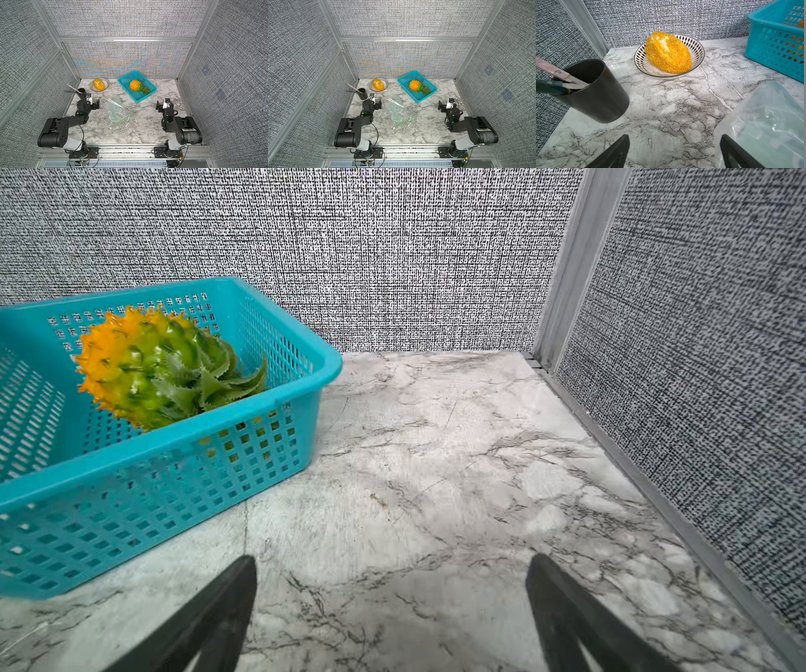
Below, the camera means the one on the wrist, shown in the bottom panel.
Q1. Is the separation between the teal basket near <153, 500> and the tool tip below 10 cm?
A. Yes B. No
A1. B.

